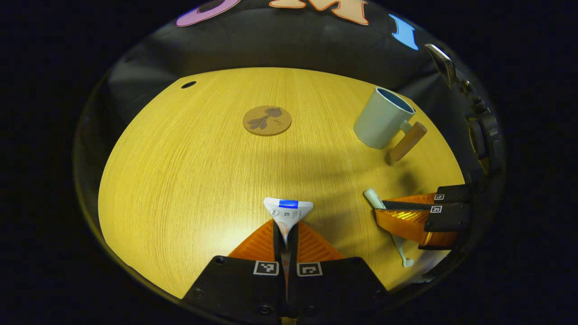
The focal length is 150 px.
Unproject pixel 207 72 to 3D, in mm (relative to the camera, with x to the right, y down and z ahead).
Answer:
(-313, -402, 381)

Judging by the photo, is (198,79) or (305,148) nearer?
(305,148)

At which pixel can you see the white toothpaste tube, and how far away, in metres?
[288,212], 0.129 metres

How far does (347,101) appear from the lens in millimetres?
337

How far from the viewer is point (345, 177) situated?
201mm

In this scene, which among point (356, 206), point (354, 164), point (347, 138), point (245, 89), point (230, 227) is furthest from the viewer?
point (245, 89)

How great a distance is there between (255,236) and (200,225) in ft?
0.292

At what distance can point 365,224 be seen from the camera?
0.163m

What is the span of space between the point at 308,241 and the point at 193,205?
0.149 metres

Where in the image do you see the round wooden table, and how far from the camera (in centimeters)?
(189, 181), 16.9 centimeters

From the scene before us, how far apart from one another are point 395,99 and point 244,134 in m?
0.282

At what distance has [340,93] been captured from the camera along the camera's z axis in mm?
358

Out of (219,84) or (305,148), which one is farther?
(219,84)

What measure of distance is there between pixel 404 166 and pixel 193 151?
401mm

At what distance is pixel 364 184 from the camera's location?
0.198 meters

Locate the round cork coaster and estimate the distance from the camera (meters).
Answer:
(267, 120), 0.245 meters

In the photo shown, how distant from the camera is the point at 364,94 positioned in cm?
39.5

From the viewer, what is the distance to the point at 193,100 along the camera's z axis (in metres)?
0.271

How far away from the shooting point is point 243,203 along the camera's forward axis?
6.49 inches

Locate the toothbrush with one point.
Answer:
[399,246]

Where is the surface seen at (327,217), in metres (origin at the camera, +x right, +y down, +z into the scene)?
(0.049, 0.076, 0.166)
